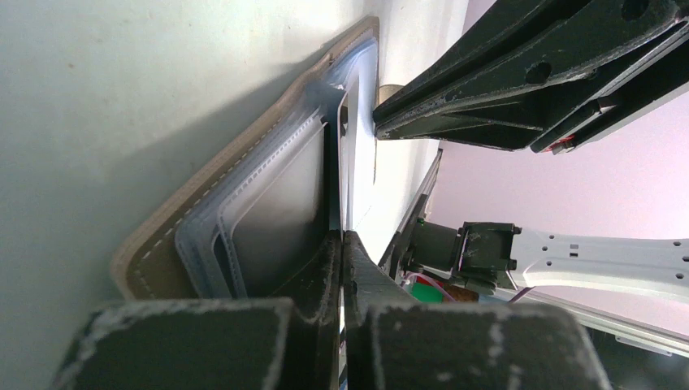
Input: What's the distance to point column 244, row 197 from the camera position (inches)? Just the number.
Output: 3.5
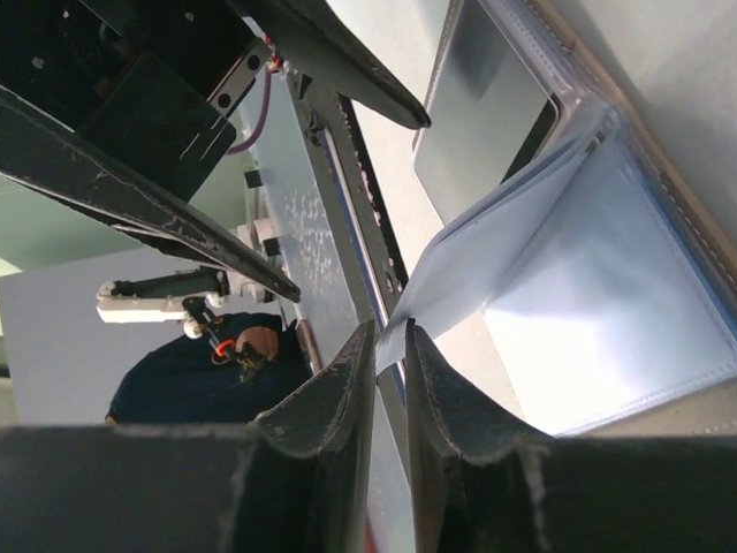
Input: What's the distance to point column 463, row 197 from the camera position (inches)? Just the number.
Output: 7.4
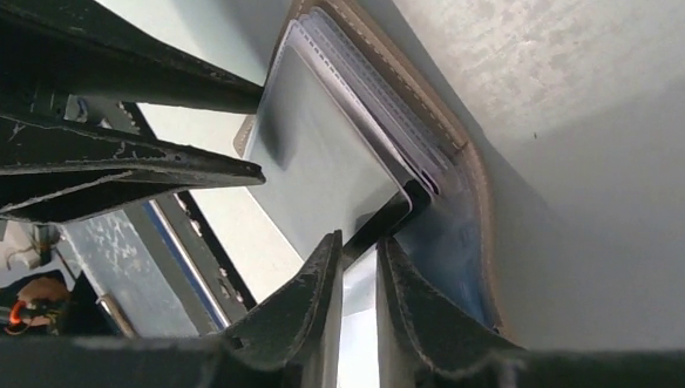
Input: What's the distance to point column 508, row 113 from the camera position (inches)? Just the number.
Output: 4.4
